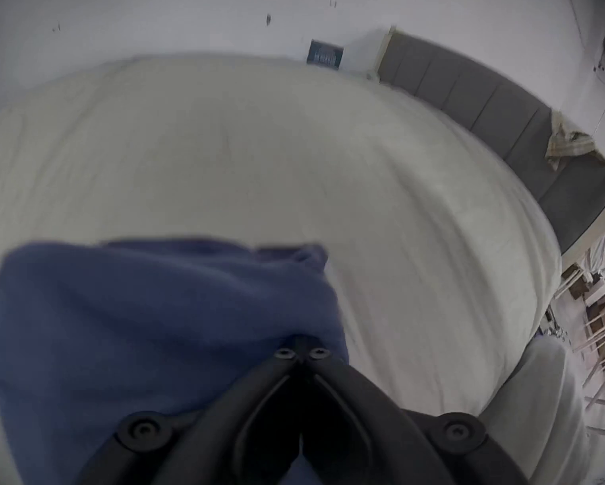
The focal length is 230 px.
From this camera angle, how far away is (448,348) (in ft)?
0.52

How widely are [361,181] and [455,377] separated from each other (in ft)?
0.76

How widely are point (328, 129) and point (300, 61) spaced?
85.7 cm

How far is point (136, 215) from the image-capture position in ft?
0.51

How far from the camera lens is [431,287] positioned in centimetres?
19.3

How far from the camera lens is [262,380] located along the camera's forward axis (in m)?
0.07

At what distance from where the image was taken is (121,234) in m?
0.14

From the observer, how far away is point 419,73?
684mm

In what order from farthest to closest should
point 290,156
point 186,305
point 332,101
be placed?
point 332,101 → point 290,156 → point 186,305

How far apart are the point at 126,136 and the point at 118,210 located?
0.13 meters

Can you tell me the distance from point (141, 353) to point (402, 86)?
114.4 centimetres

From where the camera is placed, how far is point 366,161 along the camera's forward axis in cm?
29.7

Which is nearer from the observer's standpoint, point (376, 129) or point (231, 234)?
point (231, 234)

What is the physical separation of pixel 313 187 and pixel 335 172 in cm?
4.8

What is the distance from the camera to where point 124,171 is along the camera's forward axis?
0.18 m

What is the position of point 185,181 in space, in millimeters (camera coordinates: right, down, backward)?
(-110, -57, -191)

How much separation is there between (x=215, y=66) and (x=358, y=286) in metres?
0.66

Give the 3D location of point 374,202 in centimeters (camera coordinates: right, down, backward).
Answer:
(8.2, -4.5, -24.6)

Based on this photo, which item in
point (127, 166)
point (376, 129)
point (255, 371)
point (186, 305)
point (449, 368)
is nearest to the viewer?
point (255, 371)

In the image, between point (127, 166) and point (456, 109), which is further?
point (456, 109)

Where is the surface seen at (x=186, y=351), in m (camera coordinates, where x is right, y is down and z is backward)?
(-0.064, 0.061, -0.106)

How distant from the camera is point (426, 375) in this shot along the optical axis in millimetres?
140

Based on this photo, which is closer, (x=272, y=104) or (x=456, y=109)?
(x=272, y=104)
